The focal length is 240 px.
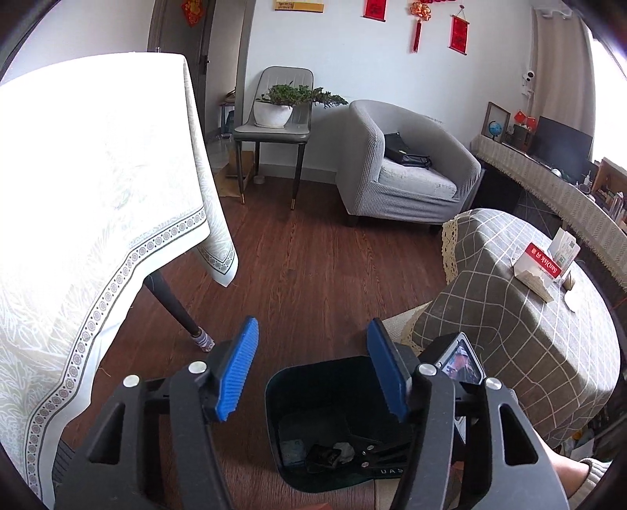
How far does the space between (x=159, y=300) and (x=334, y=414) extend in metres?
0.515

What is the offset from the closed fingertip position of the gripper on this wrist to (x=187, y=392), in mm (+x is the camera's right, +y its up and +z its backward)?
(-42, -11, 65)

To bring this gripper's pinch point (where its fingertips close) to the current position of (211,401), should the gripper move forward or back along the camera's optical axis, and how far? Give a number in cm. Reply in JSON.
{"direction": "back", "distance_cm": 6.3}

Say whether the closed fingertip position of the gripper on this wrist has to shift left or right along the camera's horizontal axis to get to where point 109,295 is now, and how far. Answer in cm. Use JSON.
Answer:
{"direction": "left", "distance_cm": 22.2}

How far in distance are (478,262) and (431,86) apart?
160.7cm

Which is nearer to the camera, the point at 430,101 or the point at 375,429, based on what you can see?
the point at 375,429

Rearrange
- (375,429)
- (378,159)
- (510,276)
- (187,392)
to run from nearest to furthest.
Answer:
(187,392), (510,276), (375,429), (378,159)

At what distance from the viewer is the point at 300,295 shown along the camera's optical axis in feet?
2.865

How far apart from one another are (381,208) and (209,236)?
3.034 feet

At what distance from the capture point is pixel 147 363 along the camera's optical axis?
56.2cm

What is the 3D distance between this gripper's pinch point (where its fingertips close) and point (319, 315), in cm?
70.1

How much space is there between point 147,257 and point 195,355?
0.484 metres

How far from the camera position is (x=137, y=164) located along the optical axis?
0.669 feet

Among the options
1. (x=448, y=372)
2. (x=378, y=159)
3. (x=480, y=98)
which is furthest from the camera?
(x=480, y=98)

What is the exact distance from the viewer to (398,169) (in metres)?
1.050

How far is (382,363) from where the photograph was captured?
0.090 m

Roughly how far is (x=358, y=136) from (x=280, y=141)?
0.396 meters

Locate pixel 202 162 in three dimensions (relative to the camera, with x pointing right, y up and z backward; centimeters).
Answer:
(-16.8, 15.1, -32.3)

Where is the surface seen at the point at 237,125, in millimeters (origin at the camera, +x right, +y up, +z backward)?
(-522, 950, -1454)

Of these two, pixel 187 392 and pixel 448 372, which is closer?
pixel 187 392

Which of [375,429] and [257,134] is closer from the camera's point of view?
[375,429]

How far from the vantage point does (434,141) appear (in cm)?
120.8

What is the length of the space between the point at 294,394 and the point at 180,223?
39.3 centimetres

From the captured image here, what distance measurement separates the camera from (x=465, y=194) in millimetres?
1095

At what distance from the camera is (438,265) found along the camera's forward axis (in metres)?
1.116

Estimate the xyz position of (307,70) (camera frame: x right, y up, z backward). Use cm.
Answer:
(-2.4, 120.1, -118.5)

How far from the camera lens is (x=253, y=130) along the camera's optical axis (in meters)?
1.106
